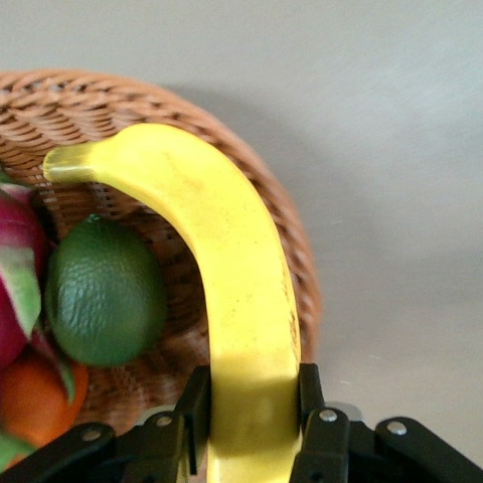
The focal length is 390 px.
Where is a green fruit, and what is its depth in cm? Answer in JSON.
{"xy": [105, 299], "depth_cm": 20.1}
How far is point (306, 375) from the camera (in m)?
0.146
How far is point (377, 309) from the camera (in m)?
0.273
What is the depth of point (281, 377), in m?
0.137
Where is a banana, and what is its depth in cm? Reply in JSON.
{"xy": [159, 163], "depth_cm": 15.2}
